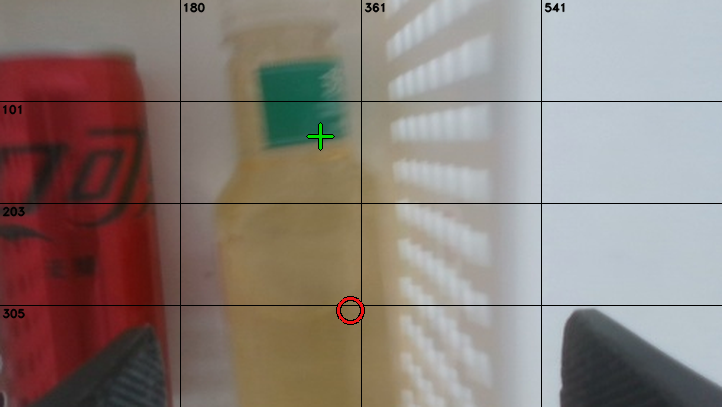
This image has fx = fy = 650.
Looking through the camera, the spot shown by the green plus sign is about 21.0 centimetres away.
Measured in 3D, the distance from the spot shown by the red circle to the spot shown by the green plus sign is 5.7 centimetres.
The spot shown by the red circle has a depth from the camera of 21.3 centimetres.
